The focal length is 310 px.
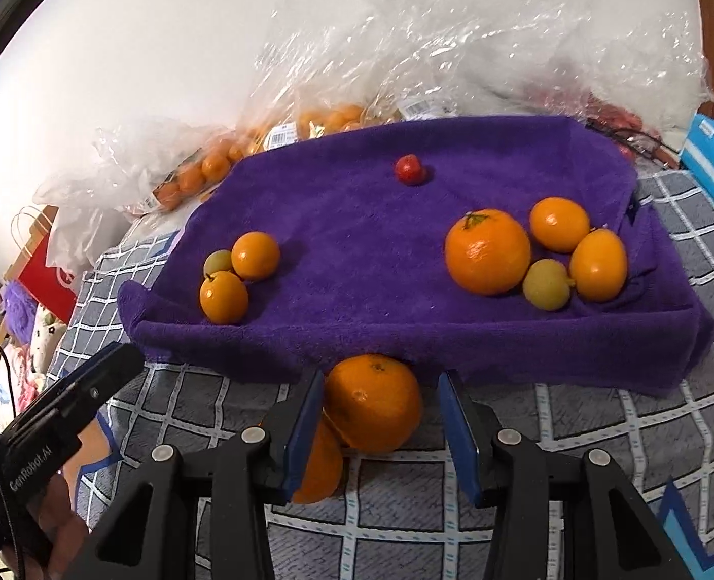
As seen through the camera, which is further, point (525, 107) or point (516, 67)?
point (525, 107)

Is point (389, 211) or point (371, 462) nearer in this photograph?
point (371, 462)

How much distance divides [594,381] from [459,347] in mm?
69

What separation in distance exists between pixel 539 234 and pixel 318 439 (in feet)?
0.496

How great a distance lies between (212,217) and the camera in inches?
9.71

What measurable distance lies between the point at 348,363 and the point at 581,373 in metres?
0.101

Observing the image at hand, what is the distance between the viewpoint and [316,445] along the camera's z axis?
106 millimetres

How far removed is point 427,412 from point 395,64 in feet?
1.013

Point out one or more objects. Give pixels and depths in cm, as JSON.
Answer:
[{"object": "small red fruit", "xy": [409, 170], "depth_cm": 22.0}, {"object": "purple towel", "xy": [355, 237], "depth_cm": 21.1}]

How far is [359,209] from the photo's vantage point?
23.0 centimetres

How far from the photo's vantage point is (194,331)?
15.5 cm

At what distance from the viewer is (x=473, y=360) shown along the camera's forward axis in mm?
115

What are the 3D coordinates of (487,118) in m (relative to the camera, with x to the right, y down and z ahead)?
(0.105, -0.145, 0.216)

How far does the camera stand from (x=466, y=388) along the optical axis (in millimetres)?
130

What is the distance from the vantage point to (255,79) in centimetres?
29.5

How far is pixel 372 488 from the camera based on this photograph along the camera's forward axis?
115mm

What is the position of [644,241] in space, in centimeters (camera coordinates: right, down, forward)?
(14.9, -2.7, 11.0)

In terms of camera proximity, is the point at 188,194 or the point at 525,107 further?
the point at 188,194
